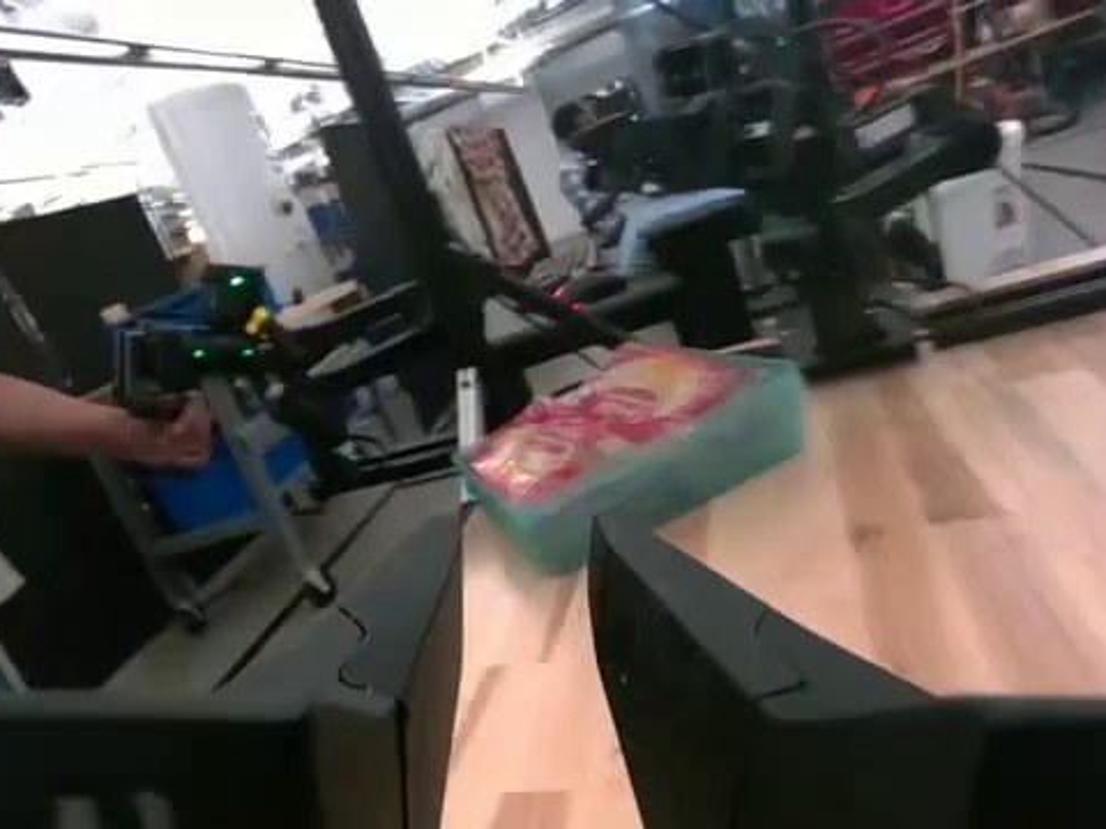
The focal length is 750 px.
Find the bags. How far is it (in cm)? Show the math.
Position in the image: (616, 408)
Opposite edges: (492, 516), (785, 361)
Span in the image = sqrt((785 - 492)**2 + (516 - 361)**2) = 331 px
Actual span ~ 25.7 cm
Depth = focal length * actual span / span in the image = 750 * 25.7 / 331 = 58.2 cm
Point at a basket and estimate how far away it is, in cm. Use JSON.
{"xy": [692, 480], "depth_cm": 56.5}
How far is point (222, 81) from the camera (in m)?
4.324
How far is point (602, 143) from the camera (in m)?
0.588
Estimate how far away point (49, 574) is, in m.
2.668
